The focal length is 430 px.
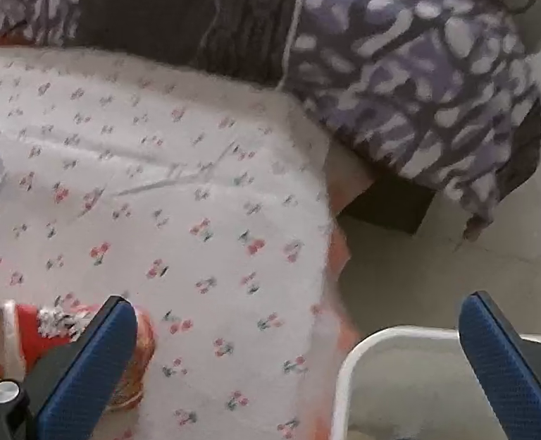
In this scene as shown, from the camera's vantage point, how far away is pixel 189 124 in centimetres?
36.7

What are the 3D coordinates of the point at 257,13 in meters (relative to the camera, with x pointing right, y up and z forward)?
(-0.015, 0.207, 0.404)

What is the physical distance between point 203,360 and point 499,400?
0.189 m

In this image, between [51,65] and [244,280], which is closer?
[244,280]

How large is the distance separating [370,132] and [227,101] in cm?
14.6

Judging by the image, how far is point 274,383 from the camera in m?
0.235

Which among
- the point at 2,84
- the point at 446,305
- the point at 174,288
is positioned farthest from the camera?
the point at 446,305

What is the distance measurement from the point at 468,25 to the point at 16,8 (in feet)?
1.918

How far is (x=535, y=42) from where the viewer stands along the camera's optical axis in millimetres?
471

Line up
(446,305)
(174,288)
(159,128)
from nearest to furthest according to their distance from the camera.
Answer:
1. (174,288)
2. (159,128)
3. (446,305)

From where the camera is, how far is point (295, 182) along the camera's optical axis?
1.115ft

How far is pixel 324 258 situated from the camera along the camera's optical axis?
30.0 centimetres

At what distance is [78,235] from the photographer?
0.958 feet

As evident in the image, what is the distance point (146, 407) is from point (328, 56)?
349mm

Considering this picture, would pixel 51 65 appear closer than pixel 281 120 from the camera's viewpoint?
No

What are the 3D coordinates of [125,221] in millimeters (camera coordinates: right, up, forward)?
(-104, -2, 300)

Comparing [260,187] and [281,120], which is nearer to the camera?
[260,187]

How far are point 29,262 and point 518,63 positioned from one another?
492mm

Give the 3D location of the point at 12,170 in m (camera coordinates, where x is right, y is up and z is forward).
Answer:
(-0.220, 0.037, 0.320)

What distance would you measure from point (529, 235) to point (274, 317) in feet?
1.931

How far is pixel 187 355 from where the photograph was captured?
24.6 centimetres

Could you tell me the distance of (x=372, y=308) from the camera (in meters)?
0.566

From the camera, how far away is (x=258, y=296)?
0.890ft
